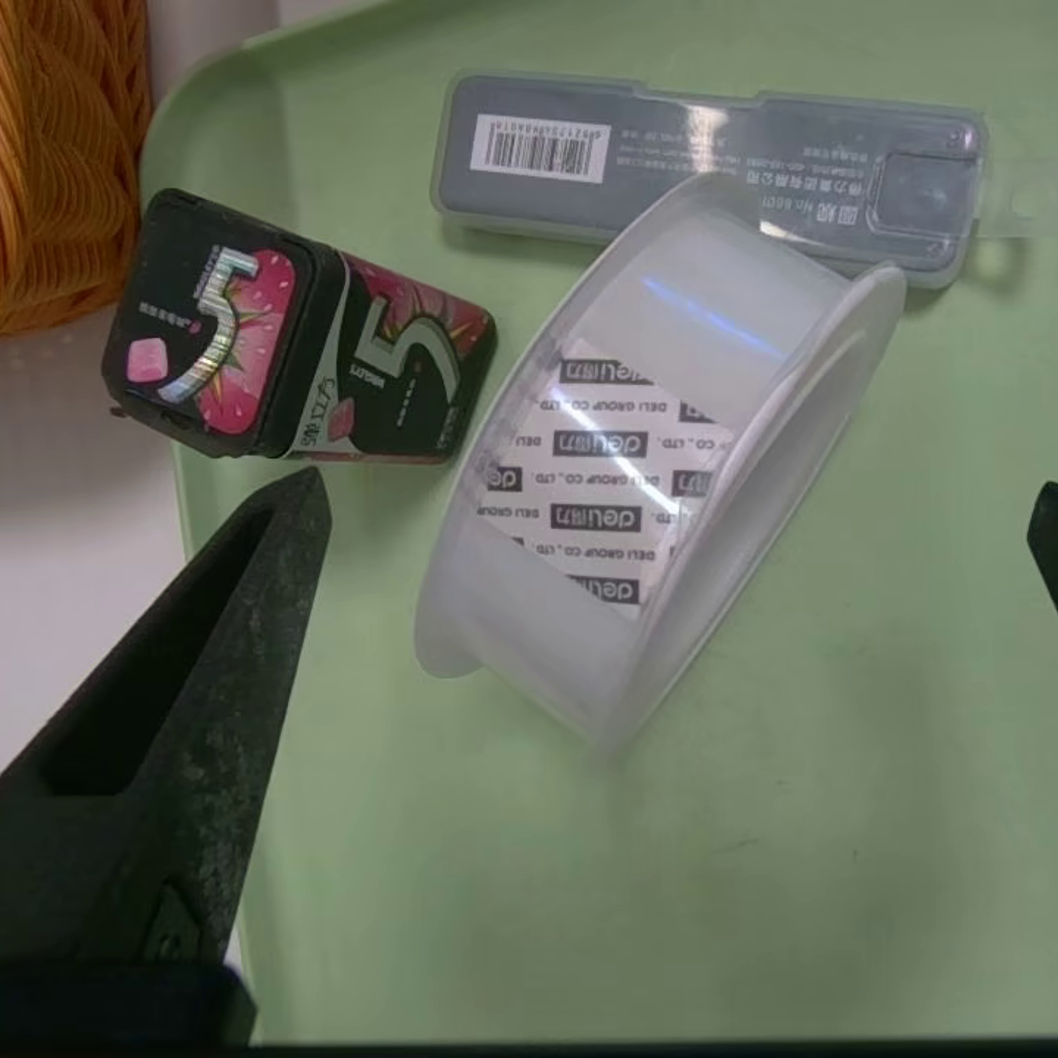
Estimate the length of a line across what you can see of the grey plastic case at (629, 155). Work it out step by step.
Actual size ≈ 12.5 cm
Edges: (442, 131), (977, 202)
Size in the image = √((977 − 442)² + (202 − 131)²) = 540 px
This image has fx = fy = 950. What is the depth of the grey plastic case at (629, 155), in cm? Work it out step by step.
Distance from the camera = focal length × actual size / size in the image = 950 × 12.5 / 540 = 22.0 cm
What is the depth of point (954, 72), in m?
0.206
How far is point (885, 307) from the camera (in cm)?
15.9
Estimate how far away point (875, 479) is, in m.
0.217
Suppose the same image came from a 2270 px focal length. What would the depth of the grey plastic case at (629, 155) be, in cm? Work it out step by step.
Distance from the camera = focal length × actual size / size in the image = 2270 × 12.5 / 540 = 52.5 cm
